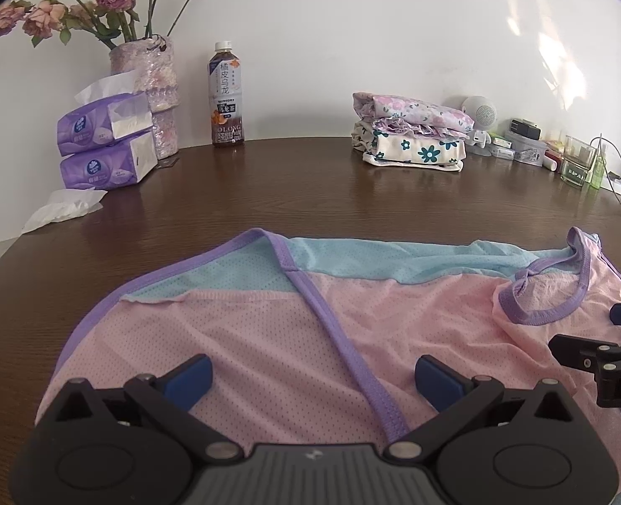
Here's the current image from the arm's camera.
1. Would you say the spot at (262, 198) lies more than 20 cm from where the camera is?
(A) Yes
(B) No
(A) Yes
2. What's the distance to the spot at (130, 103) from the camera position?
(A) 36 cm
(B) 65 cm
(A) 36 cm
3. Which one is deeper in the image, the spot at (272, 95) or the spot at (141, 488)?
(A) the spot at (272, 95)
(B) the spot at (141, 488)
(A) the spot at (272, 95)
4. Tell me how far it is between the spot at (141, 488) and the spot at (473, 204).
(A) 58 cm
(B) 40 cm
(B) 40 cm
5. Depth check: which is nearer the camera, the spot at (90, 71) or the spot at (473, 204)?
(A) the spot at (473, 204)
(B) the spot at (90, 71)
(A) the spot at (473, 204)
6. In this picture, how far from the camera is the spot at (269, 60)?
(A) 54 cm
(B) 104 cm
(A) 54 cm
